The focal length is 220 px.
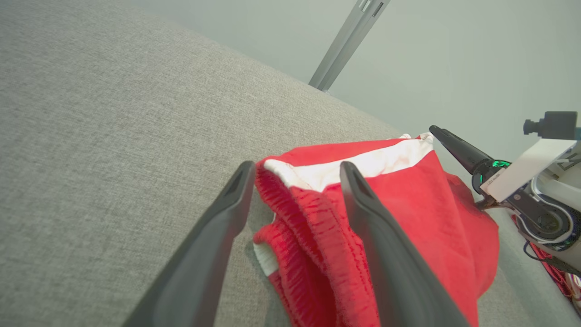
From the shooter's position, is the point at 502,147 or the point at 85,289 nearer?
the point at 85,289

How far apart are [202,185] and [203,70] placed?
0.130 meters

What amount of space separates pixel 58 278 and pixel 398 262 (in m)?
0.124

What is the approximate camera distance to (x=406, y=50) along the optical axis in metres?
0.595

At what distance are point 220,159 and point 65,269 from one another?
91 mm

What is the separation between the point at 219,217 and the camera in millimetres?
75

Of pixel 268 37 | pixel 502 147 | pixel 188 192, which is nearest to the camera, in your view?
pixel 188 192

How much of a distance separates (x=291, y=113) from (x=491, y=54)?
0.699m

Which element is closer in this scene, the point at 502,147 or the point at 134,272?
the point at 134,272

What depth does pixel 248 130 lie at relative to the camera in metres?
0.184

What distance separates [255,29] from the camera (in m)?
0.552

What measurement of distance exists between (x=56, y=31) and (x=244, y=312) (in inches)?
9.29

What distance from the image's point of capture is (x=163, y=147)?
13.7cm

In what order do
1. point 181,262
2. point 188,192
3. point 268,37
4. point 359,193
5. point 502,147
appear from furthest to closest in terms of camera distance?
point 502,147 > point 268,37 > point 188,192 > point 359,193 > point 181,262

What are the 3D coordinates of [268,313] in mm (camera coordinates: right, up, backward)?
(-12, -76, -108)

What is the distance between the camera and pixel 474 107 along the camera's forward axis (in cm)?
70.0

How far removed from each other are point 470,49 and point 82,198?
32.35 inches

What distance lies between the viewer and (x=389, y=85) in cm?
66.4

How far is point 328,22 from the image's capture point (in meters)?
0.549

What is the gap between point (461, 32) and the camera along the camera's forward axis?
0.560 meters

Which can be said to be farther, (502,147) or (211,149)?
(502,147)

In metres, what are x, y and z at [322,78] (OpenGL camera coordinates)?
(0.089, 0.235, -0.659)

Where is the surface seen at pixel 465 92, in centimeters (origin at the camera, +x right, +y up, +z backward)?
(53.2, 19.9, -66.8)
